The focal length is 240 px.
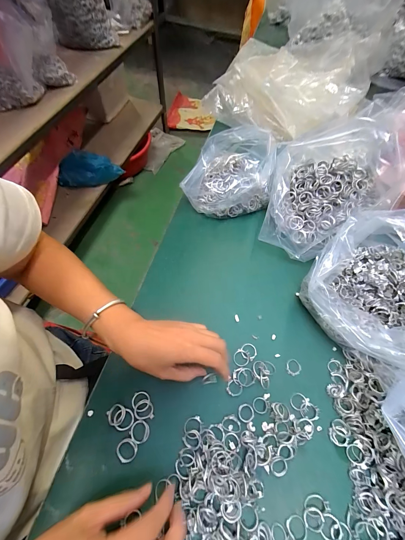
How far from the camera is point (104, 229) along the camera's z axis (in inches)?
52.87

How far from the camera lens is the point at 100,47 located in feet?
2.987

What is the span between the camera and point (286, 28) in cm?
77.7

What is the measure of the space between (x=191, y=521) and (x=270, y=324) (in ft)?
0.766

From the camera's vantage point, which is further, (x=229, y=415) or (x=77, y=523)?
(x=229, y=415)

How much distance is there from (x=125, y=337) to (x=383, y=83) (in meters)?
0.929

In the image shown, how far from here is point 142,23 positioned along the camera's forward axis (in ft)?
3.188

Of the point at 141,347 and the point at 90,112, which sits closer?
the point at 141,347

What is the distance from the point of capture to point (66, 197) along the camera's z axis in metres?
1.104

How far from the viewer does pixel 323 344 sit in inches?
13.72

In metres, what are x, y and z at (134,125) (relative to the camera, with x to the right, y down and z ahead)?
(-0.364, -0.771, 1.283)

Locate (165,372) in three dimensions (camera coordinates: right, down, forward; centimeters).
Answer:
(-4.1, 11.5, 26.9)

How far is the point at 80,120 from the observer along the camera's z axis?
1.224 meters

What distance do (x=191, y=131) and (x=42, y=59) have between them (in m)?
0.907

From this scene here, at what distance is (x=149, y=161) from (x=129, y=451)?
1.487 meters

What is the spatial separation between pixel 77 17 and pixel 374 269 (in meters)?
1.215

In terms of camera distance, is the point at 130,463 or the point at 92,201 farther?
the point at 92,201

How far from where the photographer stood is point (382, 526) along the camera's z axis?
255 millimetres

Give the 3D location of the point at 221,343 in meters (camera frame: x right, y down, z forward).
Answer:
(0.023, 0.088, 0.289)

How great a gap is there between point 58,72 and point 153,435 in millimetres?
1095

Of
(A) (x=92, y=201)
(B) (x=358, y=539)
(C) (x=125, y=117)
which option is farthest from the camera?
(C) (x=125, y=117)

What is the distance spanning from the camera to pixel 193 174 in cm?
42.7

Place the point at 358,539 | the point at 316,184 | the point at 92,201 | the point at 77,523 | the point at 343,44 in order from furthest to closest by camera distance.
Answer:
the point at 92,201
the point at 343,44
the point at 316,184
the point at 358,539
the point at 77,523
